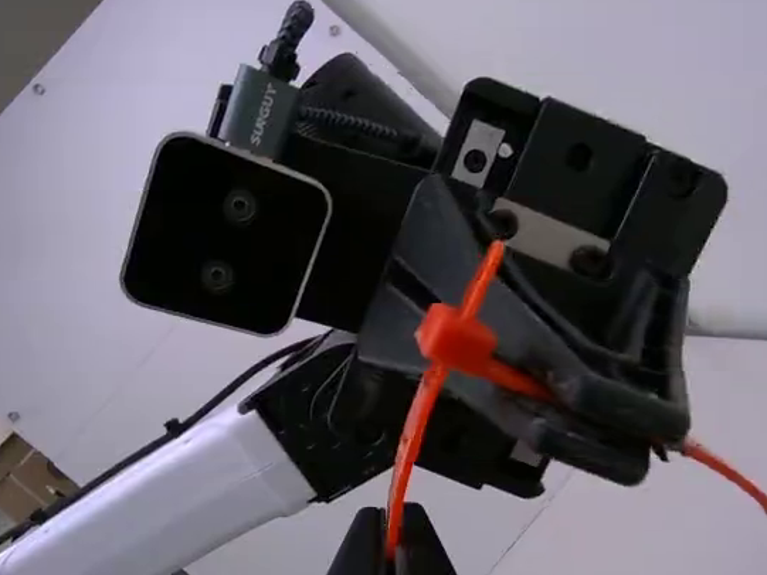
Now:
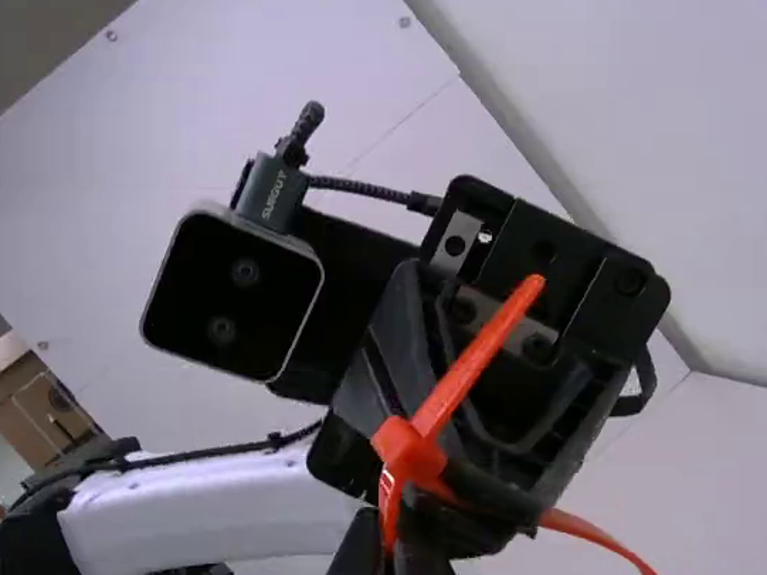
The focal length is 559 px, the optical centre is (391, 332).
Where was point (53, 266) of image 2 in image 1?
[11, 334]
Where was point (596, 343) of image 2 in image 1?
moved
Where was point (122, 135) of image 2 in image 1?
[64, 188]
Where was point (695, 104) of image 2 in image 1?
[639, 57]
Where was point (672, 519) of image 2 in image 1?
[692, 493]
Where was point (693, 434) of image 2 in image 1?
[699, 400]
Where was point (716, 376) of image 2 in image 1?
[712, 337]
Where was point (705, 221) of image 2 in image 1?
hidden
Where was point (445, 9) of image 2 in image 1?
[374, 10]
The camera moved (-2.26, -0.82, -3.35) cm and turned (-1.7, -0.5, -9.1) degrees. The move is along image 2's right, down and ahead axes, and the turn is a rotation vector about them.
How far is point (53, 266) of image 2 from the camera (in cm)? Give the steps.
Match in image 1: (11, 334)
Lens distortion: small
Corrected for the turn = (11, 334) rotated by (1.7, 0.5, 9.1) degrees = (23, 258)
Disparity in x = 23 - 53 = -30 px
Pixels from centre = 23 - 391 = -368 px
Depth = (focal length * move right - pixels from centre * move ahead) / disparity = (559 * (-2.26) - (-368) * (-3.35)) / (-30) = (-1263.34 - 1232.8) / (-30) = -2496.14 / (-30) = 83.2 cm
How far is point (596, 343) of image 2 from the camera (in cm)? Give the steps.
Match in image 1: it moved, so can't triangulate
Estimated depth ~ 14.6 cm
